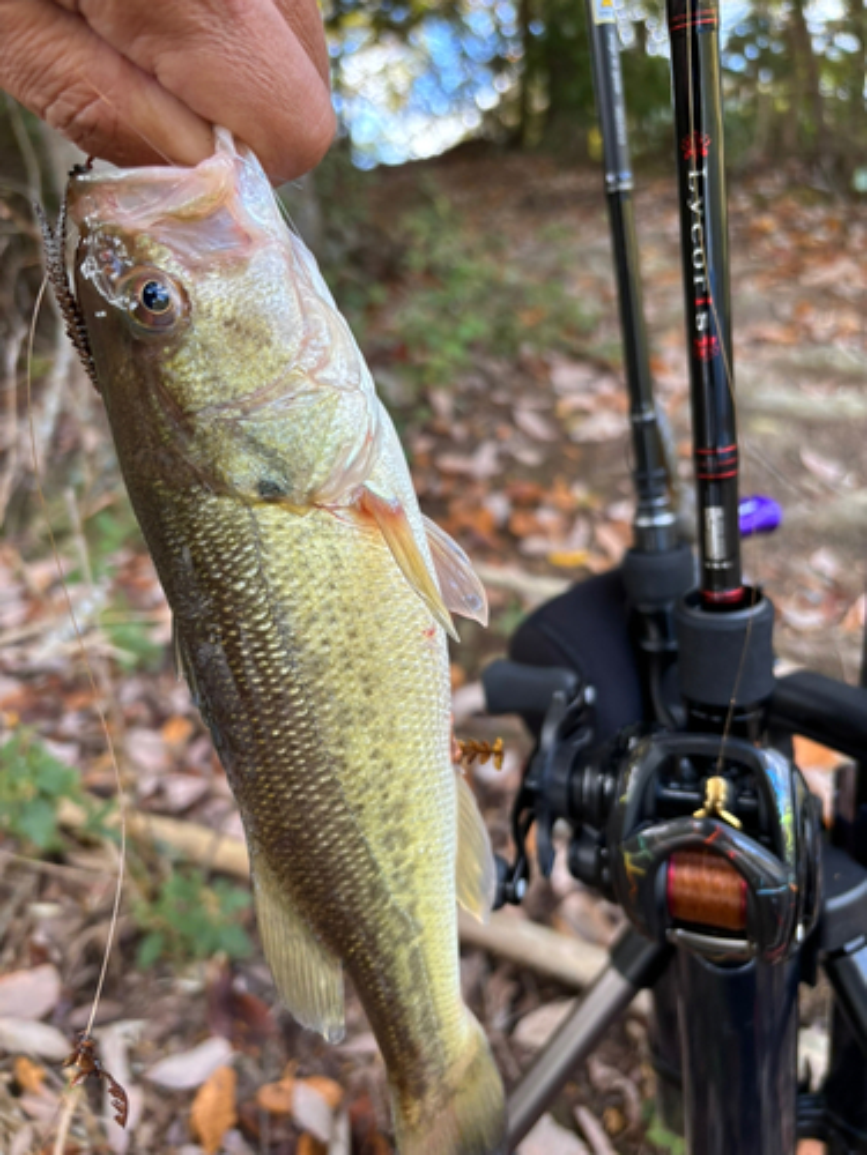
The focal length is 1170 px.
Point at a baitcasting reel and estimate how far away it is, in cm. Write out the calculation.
Pixel: (671, 828)
Edge pixels: (488, 705), (817, 911)
Apparent span = √((817 − 488)² + (911 − 705)²) = 388 px
Real span ≈ 10.5 cm
Depth = focal length × real span / apparent span = 1170 × 10.5 / 388 = 31.7 cm
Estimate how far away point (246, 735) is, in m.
0.296
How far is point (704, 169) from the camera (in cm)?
28.8
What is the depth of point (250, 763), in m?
0.298
